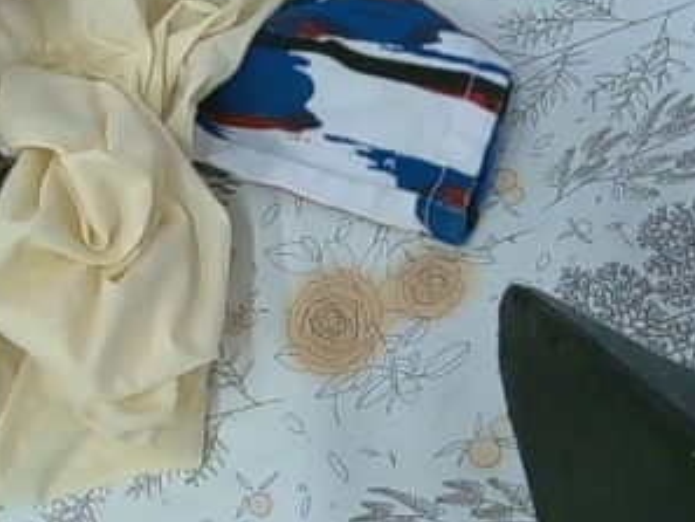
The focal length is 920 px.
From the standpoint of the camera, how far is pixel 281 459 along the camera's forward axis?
36.8 centimetres

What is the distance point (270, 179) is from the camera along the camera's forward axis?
0.403 meters

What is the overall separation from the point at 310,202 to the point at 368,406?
92 millimetres

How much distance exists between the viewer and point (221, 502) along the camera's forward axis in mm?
370

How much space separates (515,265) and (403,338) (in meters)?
0.052

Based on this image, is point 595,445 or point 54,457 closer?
point 595,445

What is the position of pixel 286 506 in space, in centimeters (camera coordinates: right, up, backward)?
(-2.4, -9.5, -36.2)

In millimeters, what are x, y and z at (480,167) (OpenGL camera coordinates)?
(51, 37, -361)

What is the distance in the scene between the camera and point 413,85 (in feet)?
1.221

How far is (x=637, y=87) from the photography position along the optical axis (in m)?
0.372

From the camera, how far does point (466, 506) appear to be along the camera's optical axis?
1.125ft

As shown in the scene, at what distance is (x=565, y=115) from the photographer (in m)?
0.377

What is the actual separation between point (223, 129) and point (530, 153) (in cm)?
13.4

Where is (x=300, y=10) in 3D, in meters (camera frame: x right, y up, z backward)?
(-0.020, 0.107, -0.386)

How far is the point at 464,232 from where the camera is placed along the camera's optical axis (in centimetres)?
36.3

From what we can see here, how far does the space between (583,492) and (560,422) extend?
0.035 feet

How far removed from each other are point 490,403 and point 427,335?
3.5 cm

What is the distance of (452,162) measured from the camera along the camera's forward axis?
36.4 cm

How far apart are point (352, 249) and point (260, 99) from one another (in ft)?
0.257
